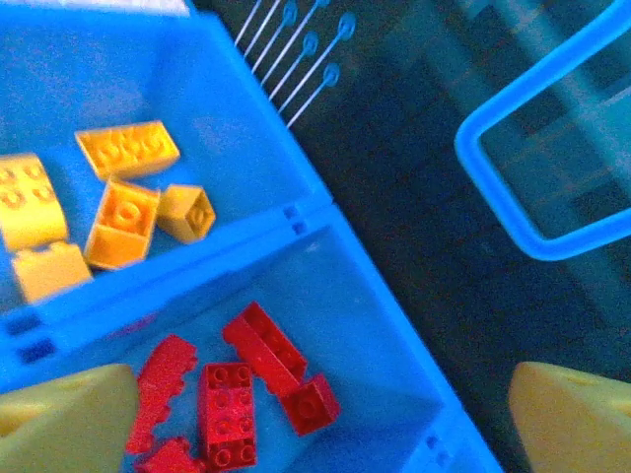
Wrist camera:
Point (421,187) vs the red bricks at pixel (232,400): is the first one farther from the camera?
Yes.
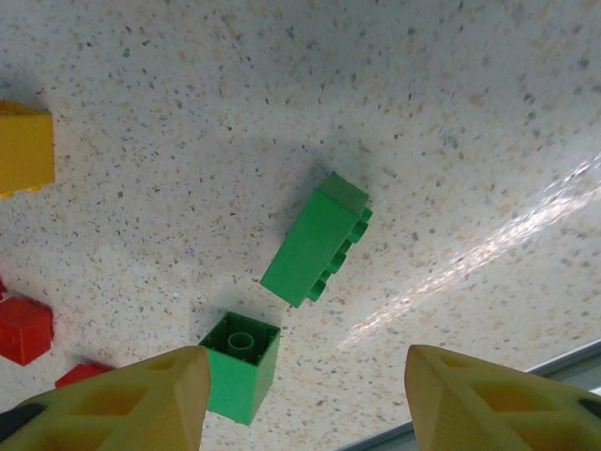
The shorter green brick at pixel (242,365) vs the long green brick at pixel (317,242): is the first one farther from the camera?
Yes.
